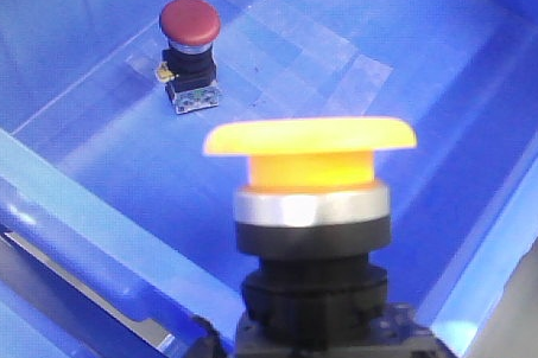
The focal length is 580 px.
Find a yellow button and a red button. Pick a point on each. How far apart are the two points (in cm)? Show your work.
Yellow button: at (315, 153), depth ≈ 10.7 cm
Red button: at (190, 21), depth ≈ 38.1 cm
Gap across the image ≈ 15.2 cm
Depth gap = 38.1 - 10.7 = 27.4 cm
Straight-line distance = √(gap across the image² + depth gap²) = √(15.2² + 27.4²) = 31.3 cm
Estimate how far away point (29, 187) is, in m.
0.220
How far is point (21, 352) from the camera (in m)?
0.212
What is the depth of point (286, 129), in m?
0.104
